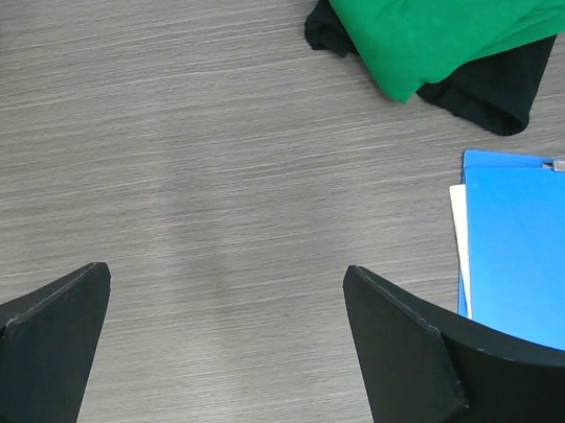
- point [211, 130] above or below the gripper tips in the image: Above.
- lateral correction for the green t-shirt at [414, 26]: Right: 0.146 m.
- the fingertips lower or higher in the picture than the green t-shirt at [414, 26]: Lower.
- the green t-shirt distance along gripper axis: 0.245 m.
